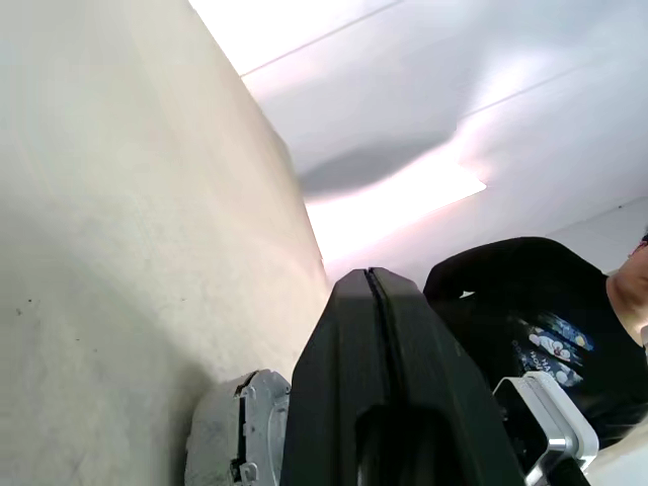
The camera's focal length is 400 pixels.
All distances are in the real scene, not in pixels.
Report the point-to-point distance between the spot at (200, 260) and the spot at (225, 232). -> approximately 2.8 inches
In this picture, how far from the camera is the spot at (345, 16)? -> approximately 29.9 inches
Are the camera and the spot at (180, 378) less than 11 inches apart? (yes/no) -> yes
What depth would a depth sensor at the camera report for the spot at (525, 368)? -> approximately 29.4 inches
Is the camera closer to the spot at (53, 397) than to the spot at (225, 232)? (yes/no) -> yes
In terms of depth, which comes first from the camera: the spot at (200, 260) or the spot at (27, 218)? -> the spot at (27, 218)
